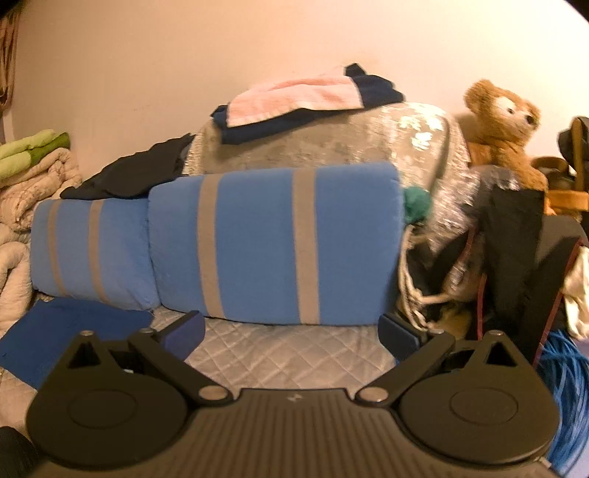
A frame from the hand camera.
For this image, determine the depth of the spot at pixel <421, 399>. Answer in centimetres. Roughly is fine.
Answer:
5 cm
Roughly how far is the spot at pixel <186, 181> from the spot at pixel <391, 271> in the actual scene? Answer in centimetres. Roughly is fine.
Answer:
53 cm
Distance from camera: which is greater, the spot at pixel <335, 134> or the spot at pixel <210, 54>?
Answer:
The spot at pixel <210, 54>
Is the spot at pixel <78, 232> in front of the spot at pixel <391, 271>, as seen from the camera?
Answer:
Nope
Quick one: depth of the spot at pixel <190, 141>? Answer in centimetres. Roughly is fine.
Answer:
76 cm
